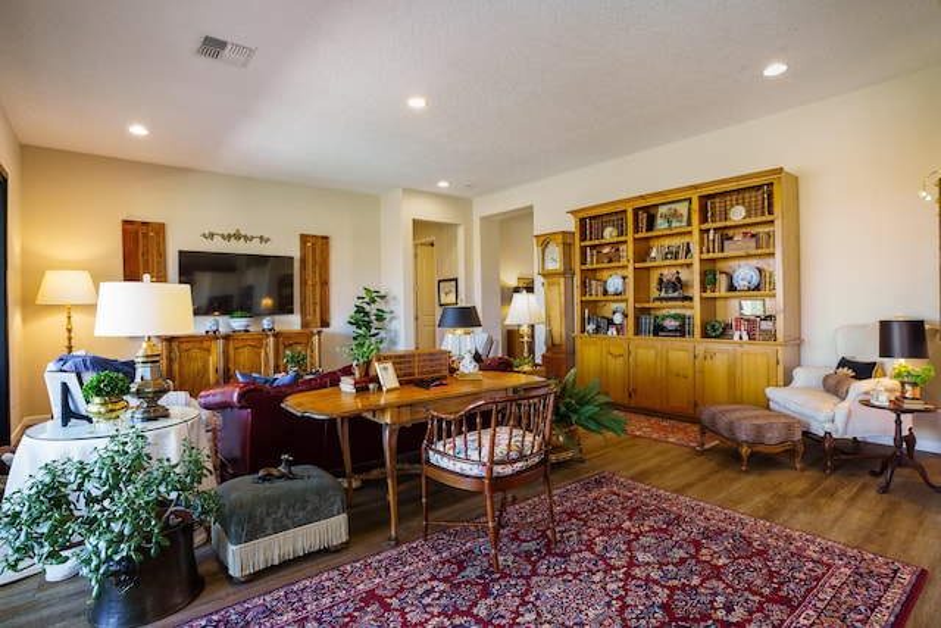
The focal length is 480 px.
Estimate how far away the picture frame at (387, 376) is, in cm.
276.5
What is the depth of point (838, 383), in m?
3.715
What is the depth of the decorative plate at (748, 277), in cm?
471.9
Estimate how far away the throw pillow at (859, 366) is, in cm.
382.0
